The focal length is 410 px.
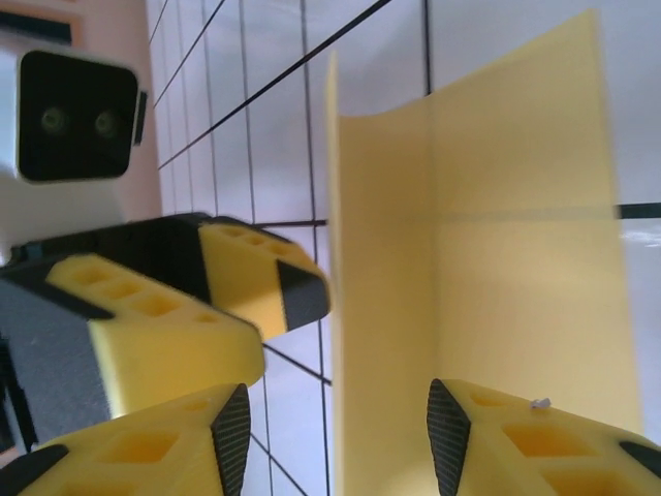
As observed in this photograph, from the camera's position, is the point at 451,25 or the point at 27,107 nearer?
the point at 27,107

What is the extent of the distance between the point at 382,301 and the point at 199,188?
0.336m

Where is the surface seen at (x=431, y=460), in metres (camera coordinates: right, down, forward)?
(0.046, 0.094, 0.184)

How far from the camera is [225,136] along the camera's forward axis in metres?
0.381

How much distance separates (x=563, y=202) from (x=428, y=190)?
0.057m

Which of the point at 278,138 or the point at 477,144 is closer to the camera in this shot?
the point at 477,144

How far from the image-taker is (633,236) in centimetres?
11.0

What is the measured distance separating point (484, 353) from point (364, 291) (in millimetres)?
76

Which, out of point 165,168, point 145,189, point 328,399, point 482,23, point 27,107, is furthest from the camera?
point 145,189

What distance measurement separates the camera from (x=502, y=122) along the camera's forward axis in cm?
14.0

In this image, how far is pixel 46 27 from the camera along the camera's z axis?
2.055 feet

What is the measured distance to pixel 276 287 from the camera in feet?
0.508

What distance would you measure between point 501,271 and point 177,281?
131 millimetres

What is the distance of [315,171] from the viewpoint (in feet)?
0.817

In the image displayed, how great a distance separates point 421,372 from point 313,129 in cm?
15.2

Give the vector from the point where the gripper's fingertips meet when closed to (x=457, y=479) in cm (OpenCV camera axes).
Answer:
(2.1, 0.8, -1.9)

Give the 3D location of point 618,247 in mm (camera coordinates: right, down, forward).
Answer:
(81, -1, 113)

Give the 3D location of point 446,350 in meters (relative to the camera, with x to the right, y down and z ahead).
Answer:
(0.049, 0.041, 0.171)

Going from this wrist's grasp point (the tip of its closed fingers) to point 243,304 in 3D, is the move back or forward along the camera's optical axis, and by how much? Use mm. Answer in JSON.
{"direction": "forward", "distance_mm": 69}

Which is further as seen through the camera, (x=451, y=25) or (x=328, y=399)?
(x=328, y=399)

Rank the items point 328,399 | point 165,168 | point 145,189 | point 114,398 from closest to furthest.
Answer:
point 114,398, point 328,399, point 165,168, point 145,189

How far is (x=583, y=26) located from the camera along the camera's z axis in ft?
0.380

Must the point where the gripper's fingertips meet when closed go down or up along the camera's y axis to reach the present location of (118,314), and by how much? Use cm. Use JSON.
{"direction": "up", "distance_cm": 1.9}

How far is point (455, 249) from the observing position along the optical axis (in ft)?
0.532

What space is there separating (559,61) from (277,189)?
0.675ft

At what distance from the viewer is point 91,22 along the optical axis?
0.651 metres

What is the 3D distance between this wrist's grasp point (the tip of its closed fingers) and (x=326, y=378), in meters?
0.171
